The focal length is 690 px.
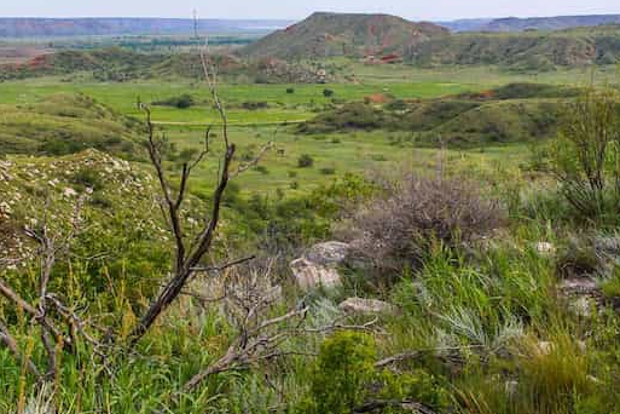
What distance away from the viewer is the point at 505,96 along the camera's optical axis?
70242 millimetres

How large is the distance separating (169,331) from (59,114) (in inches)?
1962

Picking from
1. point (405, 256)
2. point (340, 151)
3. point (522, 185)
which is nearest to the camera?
point (405, 256)

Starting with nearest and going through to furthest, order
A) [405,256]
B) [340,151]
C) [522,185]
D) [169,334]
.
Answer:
[169,334]
[405,256]
[522,185]
[340,151]

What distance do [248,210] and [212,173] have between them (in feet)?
40.6

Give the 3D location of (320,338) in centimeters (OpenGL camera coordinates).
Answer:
(7, -80, -422)

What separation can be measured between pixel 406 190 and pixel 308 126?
5843 cm

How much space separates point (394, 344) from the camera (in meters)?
3.89

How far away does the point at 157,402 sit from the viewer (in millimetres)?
3074

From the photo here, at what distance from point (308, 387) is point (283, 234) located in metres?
10.3

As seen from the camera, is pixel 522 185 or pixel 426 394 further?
pixel 522 185

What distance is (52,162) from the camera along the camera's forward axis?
20.8m

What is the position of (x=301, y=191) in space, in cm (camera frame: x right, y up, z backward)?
(-40, 72, -3281)

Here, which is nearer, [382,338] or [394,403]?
[394,403]

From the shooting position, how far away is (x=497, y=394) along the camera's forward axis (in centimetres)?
315

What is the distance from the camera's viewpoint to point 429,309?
4.29m

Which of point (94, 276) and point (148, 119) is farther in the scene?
point (94, 276)

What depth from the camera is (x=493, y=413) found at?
3.03 meters

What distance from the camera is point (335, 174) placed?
39.8 m

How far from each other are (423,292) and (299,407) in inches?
71.4

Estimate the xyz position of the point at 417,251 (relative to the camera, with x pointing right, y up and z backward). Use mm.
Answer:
(871, -358, -5624)

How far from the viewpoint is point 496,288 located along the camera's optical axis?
4467mm

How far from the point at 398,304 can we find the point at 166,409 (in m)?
2.04
